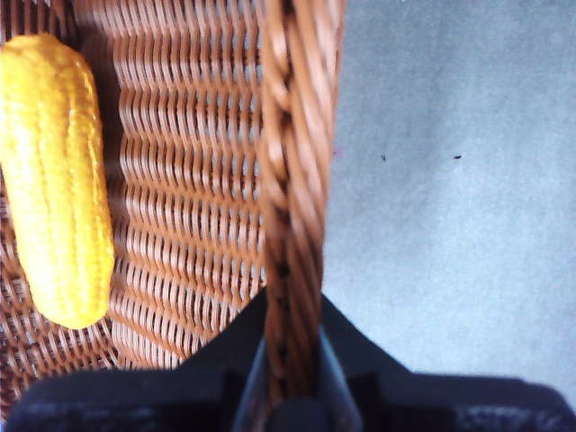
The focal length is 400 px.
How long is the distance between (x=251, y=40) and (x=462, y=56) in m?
0.207

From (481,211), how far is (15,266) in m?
0.311

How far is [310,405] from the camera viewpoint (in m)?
0.074

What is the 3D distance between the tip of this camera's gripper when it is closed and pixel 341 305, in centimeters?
21.7

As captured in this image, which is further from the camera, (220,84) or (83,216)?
(83,216)

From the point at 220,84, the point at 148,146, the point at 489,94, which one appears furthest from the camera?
the point at 489,94

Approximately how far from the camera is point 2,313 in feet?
0.756

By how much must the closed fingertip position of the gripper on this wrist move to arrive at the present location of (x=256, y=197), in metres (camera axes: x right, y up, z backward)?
(-0.017, 0.037, -0.038)

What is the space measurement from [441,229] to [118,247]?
9.05 inches

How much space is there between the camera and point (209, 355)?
0.084 metres

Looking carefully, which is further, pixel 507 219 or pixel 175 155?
pixel 507 219

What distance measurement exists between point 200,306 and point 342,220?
16.5 cm

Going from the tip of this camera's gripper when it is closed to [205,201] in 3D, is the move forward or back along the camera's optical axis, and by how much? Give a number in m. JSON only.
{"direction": "forward", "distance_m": 0.053}

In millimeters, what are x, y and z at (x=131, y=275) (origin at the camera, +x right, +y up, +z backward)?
(-84, -31, -209)

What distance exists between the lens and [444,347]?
0.327m

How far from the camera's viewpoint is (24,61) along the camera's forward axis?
0.562ft

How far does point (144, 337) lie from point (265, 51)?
17.4cm

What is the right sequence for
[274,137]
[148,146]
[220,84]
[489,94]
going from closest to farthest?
[274,137] → [220,84] → [148,146] → [489,94]

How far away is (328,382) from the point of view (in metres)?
0.081

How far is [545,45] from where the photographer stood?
0.290m

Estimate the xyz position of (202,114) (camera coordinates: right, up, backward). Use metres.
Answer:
(-0.039, 0.042, -0.170)

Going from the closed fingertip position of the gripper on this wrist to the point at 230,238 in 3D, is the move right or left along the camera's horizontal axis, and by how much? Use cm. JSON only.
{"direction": "left", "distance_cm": 2.8}

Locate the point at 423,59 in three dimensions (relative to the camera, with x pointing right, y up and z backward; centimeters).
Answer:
(9.5, 11.5, -30.2)

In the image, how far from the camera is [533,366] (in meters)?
0.321

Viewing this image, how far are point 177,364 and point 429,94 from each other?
0.821 feet

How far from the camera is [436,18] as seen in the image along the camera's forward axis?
0.297 metres
